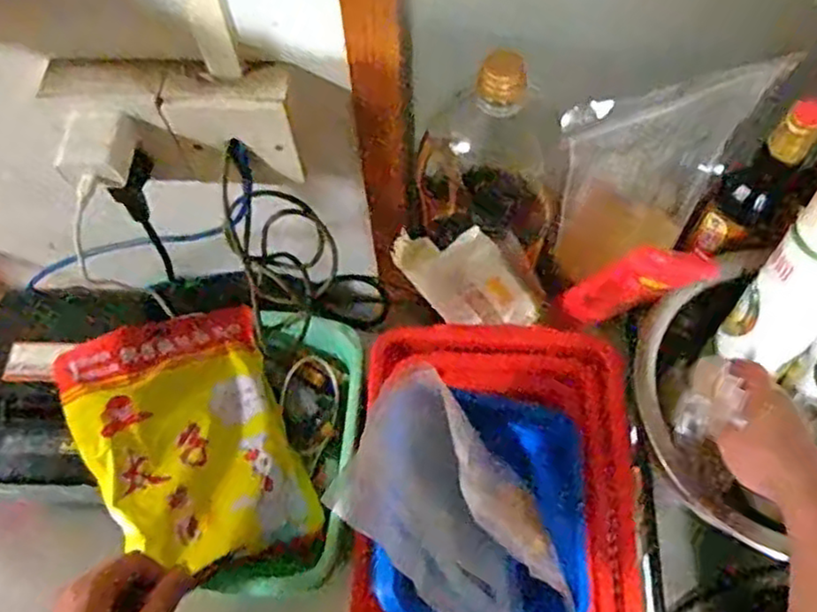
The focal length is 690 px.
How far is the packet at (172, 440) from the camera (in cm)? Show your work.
Endpoints: (118, 328), (206, 567)
Real size ≈ 22.3 cm
Size in the image = √((206 − 118)² + (567 − 328)²) = 255 px
Depth = focal length × real size ÷ size in the image = 690 × 22.3 ÷ 255 = 60.3 cm
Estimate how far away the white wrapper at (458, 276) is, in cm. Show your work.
Endpoints: (403, 274), (535, 276)
Real size ≈ 11.6 cm
Size in the image = √((535 − 403)² + (276 − 274)²) = 132 px
Depth = focal length × real size ÷ size in the image = 690 × 11.6 ÷ 132 = 60.6 cm
